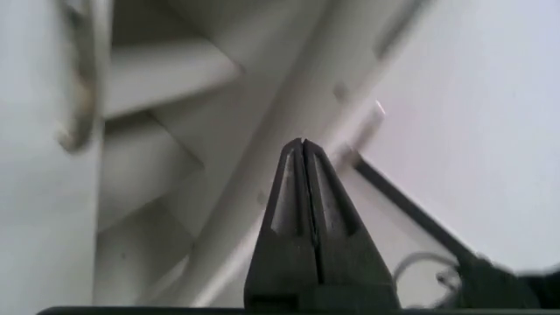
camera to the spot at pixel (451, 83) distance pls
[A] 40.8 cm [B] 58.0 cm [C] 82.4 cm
C
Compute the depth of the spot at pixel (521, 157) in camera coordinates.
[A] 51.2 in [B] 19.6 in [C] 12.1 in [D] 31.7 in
D
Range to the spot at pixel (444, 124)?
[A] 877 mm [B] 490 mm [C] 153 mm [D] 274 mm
A
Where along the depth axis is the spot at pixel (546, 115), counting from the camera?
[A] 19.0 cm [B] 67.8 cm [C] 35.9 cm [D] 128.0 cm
B
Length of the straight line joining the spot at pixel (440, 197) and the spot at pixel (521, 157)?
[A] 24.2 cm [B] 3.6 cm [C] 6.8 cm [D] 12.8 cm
A
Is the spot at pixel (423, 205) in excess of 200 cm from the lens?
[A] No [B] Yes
A
